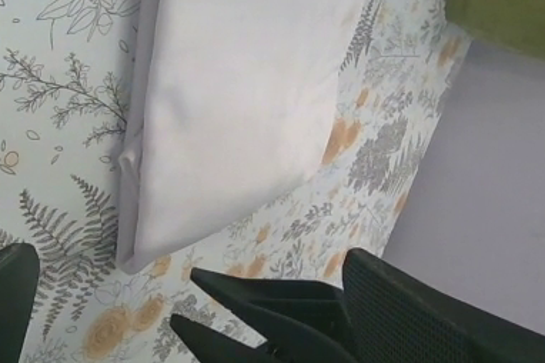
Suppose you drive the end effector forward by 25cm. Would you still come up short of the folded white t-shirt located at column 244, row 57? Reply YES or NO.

NO

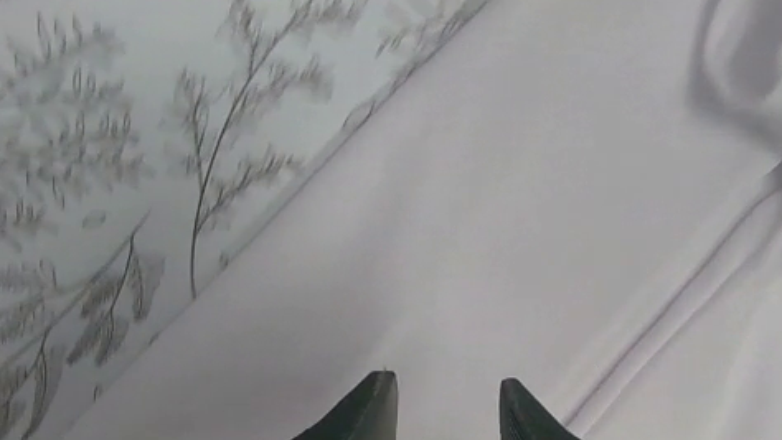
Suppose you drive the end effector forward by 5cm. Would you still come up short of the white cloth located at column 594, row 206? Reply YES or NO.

YES

